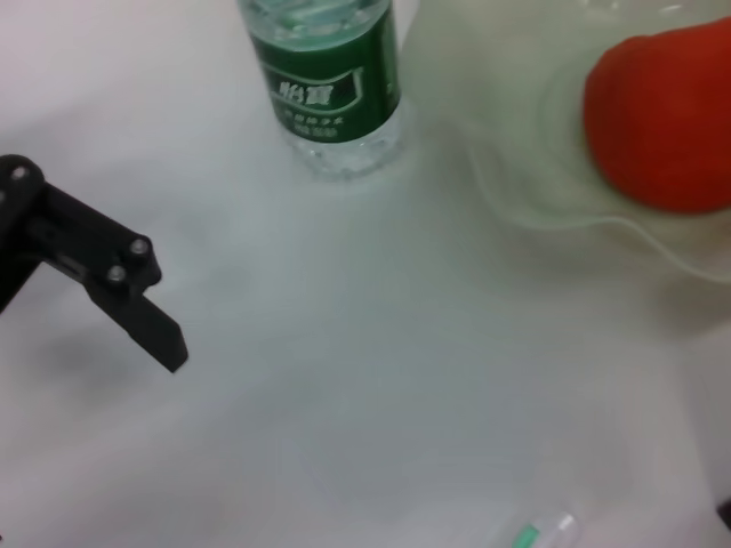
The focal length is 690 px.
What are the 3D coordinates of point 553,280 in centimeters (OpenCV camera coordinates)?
(7.6, 0.2, 29.1)

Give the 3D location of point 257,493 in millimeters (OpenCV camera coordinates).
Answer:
(-43, 82, 262)

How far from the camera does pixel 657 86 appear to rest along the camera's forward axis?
257mm

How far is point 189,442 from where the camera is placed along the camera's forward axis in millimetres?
274

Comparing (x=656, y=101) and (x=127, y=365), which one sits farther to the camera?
(x=127, y=365)

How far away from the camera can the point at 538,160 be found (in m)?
0.319

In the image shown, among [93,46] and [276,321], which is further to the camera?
[93,46]

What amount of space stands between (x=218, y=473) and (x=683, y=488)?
17.0 centimetres

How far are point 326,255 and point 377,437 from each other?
86mm

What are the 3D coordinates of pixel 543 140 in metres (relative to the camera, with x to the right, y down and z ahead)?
(0.079, -0.063, 0.323)

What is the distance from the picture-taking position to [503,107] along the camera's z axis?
333 mm

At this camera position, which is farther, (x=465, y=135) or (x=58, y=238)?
(x=465, y=135)

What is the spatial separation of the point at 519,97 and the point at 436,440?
17.1cm

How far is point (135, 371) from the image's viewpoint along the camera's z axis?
292mm

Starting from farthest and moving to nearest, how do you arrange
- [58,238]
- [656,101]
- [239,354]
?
[239,354] > [656,101] > [58,238]

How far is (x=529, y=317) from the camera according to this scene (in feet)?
0.932

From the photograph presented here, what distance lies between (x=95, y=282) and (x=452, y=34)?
20.1cm

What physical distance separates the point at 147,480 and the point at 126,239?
0.387 feet

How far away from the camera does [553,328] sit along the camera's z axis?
0.281m

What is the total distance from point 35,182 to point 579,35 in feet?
0.868

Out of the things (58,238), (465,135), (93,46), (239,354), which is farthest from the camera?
(93,46)

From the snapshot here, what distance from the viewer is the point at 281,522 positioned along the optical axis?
25.6cm

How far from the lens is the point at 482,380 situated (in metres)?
0.274
